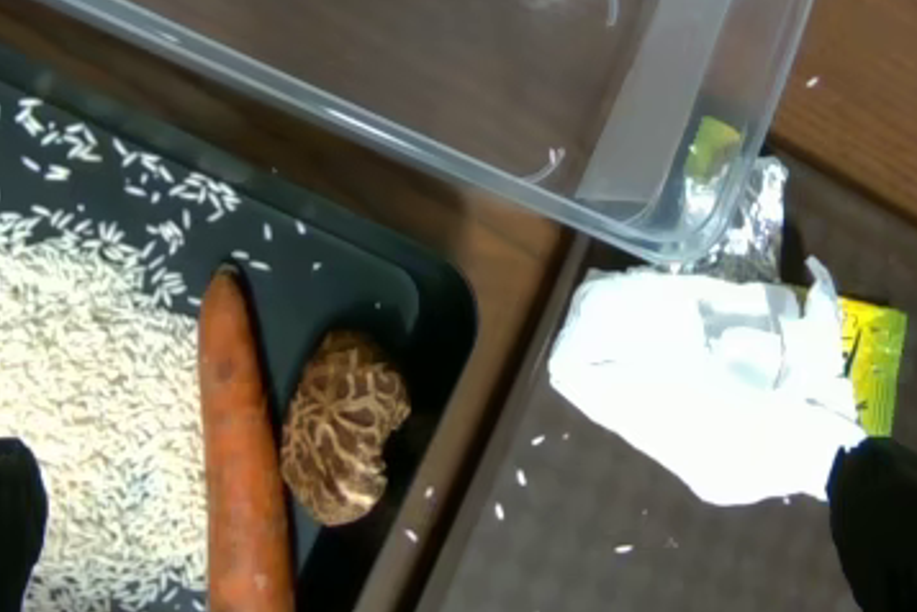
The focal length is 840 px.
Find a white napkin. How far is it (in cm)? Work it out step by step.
Pixel: (697, 363)
Endpoints: (564, 395), (846, 378)
Size in pixels = sqrt((846 - 564)^2 + (395 - 378)^2) = 283 px
Real size ≈ 10.8 cm
Distance = focal length * real size / size in pixels = 840 * 10.8 / 283 = 32.1 cm
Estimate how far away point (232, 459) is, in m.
0.274
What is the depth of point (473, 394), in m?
0.321
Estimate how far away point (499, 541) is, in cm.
31.9
